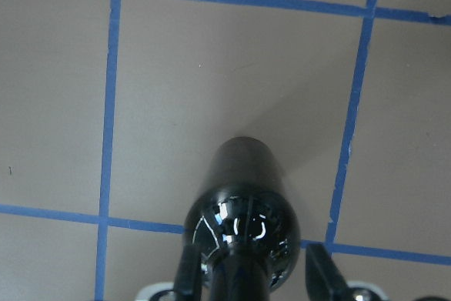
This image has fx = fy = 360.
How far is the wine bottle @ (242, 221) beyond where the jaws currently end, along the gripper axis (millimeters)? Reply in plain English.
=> Depth-wise, along the approach, the wine bottle @ (242, 221) lies in front of the fingers by 34 mm.
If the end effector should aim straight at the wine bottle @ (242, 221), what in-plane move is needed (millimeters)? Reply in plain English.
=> You point straight at the wine bottle @ (242, 221) after moving 3 mm to the left and 8 mm up.
